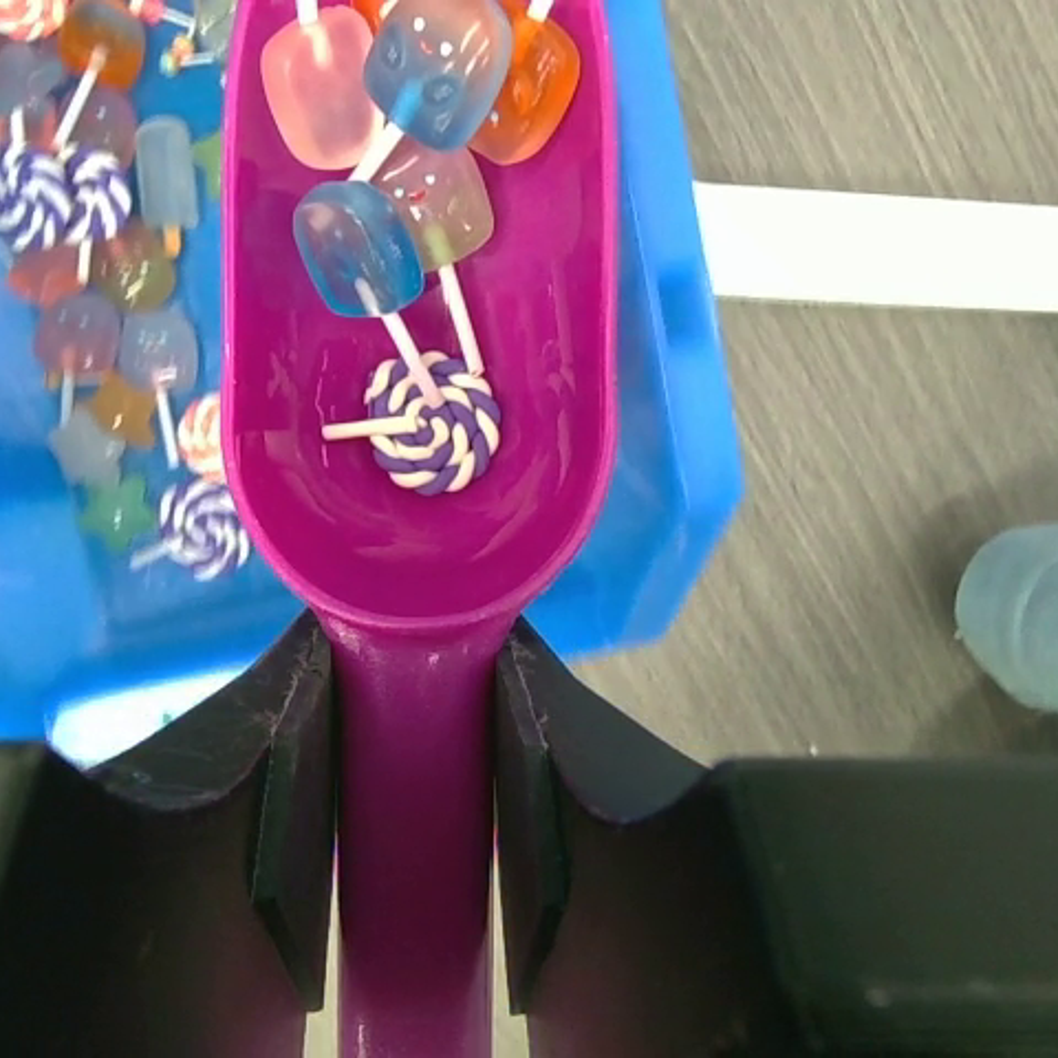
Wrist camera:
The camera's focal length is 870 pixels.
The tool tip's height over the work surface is 4.6 in.
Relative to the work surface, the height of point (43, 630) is 3.2 in.
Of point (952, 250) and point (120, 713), point (120, 713) is higher.
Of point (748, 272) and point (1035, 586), point (748, 272) is lower.
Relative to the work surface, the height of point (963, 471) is 0.0 in.
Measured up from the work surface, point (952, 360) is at 0.0 in.
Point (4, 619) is 3.6 in above the work surface.
